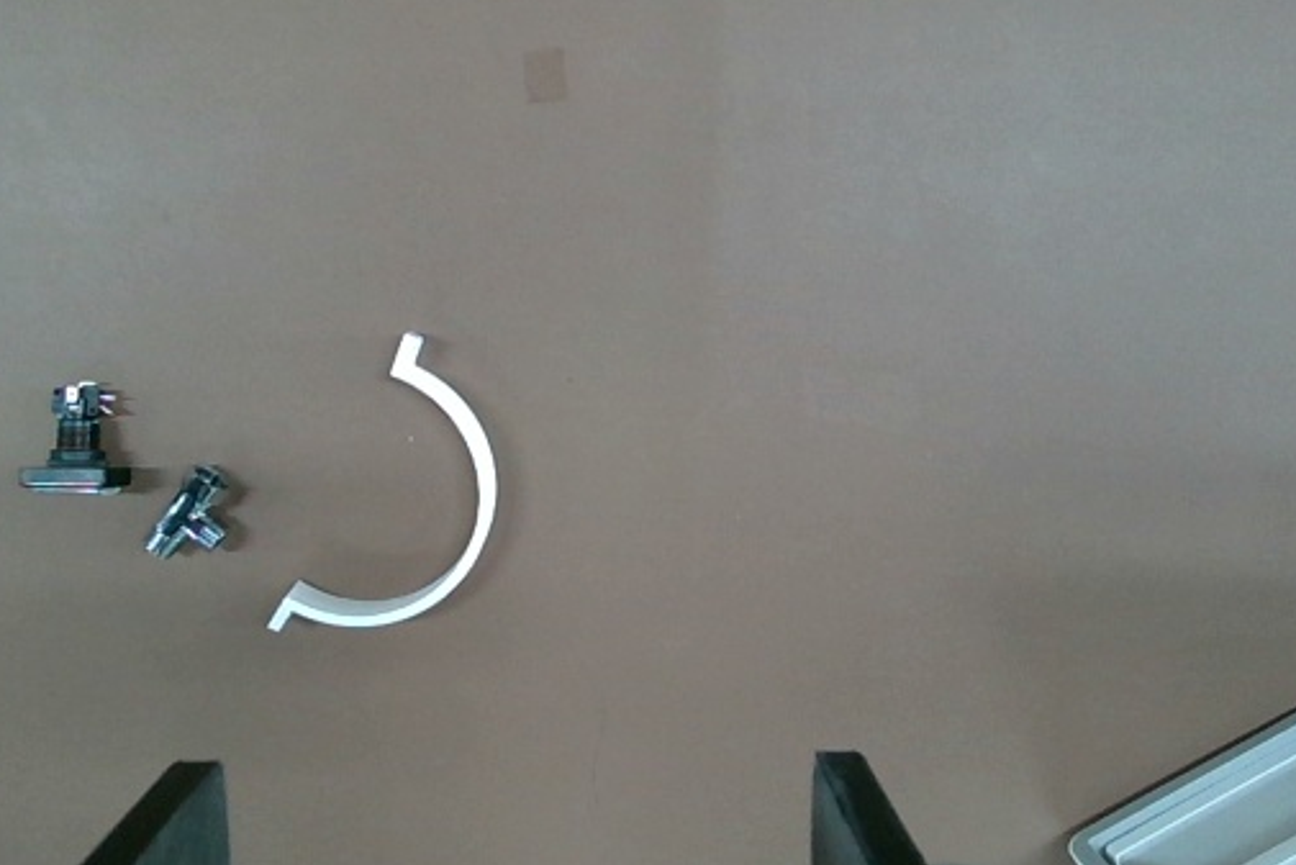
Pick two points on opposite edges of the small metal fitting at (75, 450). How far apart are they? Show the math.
Physical size ≈ 6.3 cm
Edge pixels: (75, 383), (75, 491)
Apparent size = 491 - 383 = 108 px
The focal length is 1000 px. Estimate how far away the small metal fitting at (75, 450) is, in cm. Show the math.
Distance = focal length × physical size / apparent size = 1000 × 6.3 / 108 = 58.3 cm
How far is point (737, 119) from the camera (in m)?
0.563
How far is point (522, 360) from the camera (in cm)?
58.3
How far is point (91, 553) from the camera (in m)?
0.601
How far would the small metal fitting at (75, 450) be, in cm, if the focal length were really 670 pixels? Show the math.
Distance = focal length × physical size / apparent size = 670 × 6.3 / 108 = 39.1 cm
